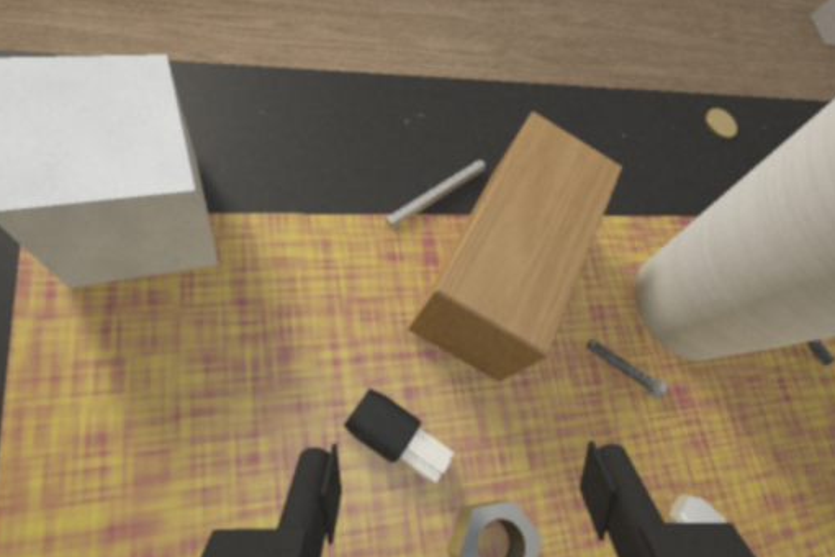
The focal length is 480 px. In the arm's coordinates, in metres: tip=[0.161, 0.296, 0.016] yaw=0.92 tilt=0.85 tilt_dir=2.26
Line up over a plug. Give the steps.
Plug: at (397, 436)
Where the gripper would land if lowered straight down: (413, 473)
Gap right in the image ≈ -0.008 m
Gap up in the image ≈ 0.011 m
Image right, in the arm's axes = (cos(yaw), sin(yaw)) = (cos(0.92), sin(0.92)) = (0.606, 0.796)
Image up, in the arm's axes = (-sin(yaw), cos(yaw)) = (-0.796, 0.606)
Move = gap right * image right + gap up * image up = -0.008 * (0.606, 0.796) + 0.011 * (-0.796, 0.606) = (-0.014, 0.000) m
New position = tip + move = (0.161, 0.296) + (-0.014, 0.000) = (0.147, 0.296) m
Distance to move = sqrt((-0.014)^2 + 0.000^2) = 0.014 m
Lined up already (within 0.02 m)? 0.014 < 0.02, so yes
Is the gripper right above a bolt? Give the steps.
Bolt: at (627, 369)
Where the gripper would land if lowered straight down: (413, 473)
Gap right in the image ≈ 0.090 m
Gap up in the image ≈ 0.041 m
Image right, in the arm's axes = (cos(yaw), sin(yaw)) = (cos(0.92), sin(0.92)) = (0.606, 0.796)
Image up, in the arm's axes = (-sin(yaw), cos(yaw)) = (-0.796, 0.606)
Move = gap right * image right + gap up * image up = 0.090 * (0.606, 0.796) + 0.041 * (-0.796, 0.606) = (0.022, 0.096) m
New position = tip + move = (0.161, 0.296) + (0.022, 0.096) = (0.183, 0.392) m
Distance to move = sqrt(0.022^2 + 0.096^2) = 0.098 m
Lined up (within 0.02 m)? 0.098 >= 0.02, so no
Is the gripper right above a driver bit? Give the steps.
Driver bit: at (434, 194)
Where the gripper would land if lowered straight down: (413, 473)
Gap right in the image ≈ 0.009 m
Gap up in the image ≈ 0.112 m
Image right, in the arm's axes = (cos(yaw), sin(yaw)) = (cos(0.92), sin(0.92)) = (0.606, 0.796)
Image up, in the arm's axes = (-sin(yaw), cos(yaw)) = (-0.796, 0.606)
Move = gap right * image right + gap up * image up = 0.009 * (0.606, 0.796) + 0.112 * (-0.796, 0.606) = (-0.084, 0.075) m
New position = tip + move = (0.161, 0.296) + (-0.084, 0.075) = (0.077, 0.371) m
Distance to move = sqrt((-0.084)^2 + 0.075^2) = 0.113 m
Lined up (within 0.02 m)? 0.113 >= 0.02, so no
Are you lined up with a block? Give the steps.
Block: at (519, 253)
Where the gripper would land if lowered straight down: (413, 473)
Gap right in the image ≈ 0.027 m
Gap up in the image ≈ 0.068 m
Image right, in the arm's axes = (cos(yaw), sin(yaw)) = (cos(0.92), sin(0.92)) = (0.606, 0.796)
Image up, in the arm's axes = (-sin(yaw), cos(yaw)) = (-0.796, 0.606)
Move = gap right * image right + gap up * image up = 0.027 * (0.606, 0.796) + 0.068 * (-0.796, 0.606) = (-0.038, 0.063) m
New position = tip + move = (0.161, 0.296) + (-0.038, 0.063) = (0.123, 0.359) m
Distance to move = sqrt((-0.038)^2 + 0.063^2) = 0.074 m
Lined up (within 0.02 m)? 0.074 >= 0.02, so no
